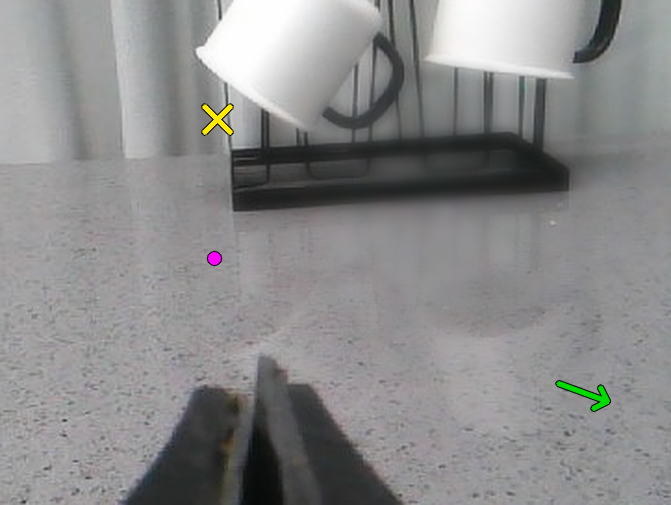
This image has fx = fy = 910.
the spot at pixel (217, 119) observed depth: 0.757 m
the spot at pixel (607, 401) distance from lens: 0.355 m
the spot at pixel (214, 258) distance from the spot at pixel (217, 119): 0.274 m
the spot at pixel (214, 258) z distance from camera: 0.510 m
